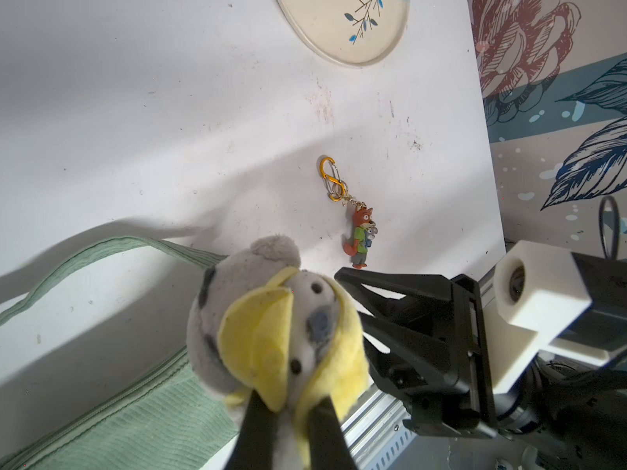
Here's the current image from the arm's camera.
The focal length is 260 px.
<question>Distance of the fox keychain @ [362, 237] from camera < 740 mm? Return a boolean.</question>
<answer>true</answer>
<question>Depth estimate for the spot at [212, 438], please. Answer in millimeters.</question>
<answer>The camera is 281 mm from the spot at [212, 438].</answer>
<question>Is the gap between the camera and the spot at [513, 301] smaller than 250 mm? Return a boolean.</question>
<answer>true</answer>
<question>quick q: the spot at [311, 349] farther from cam than the spot at [175, 35]? Return a boolean.</question>
<answer>false</answer>
